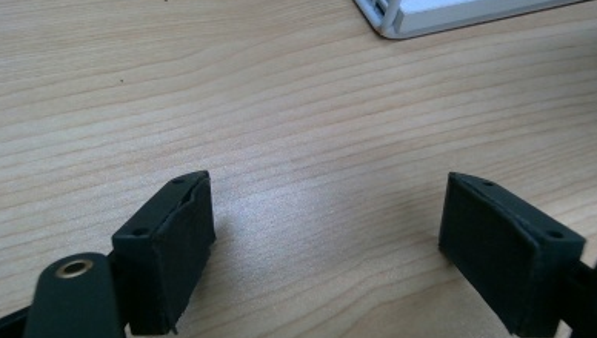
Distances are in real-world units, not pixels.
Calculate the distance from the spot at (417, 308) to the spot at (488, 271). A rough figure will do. 3cm.
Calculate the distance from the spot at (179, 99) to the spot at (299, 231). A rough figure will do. 7cm.
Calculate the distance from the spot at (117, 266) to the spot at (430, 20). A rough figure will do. 15cm.
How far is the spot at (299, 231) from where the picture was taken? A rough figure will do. 11cm.
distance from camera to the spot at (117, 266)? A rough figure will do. 6cm.
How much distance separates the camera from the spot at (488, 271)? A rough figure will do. 7cm.
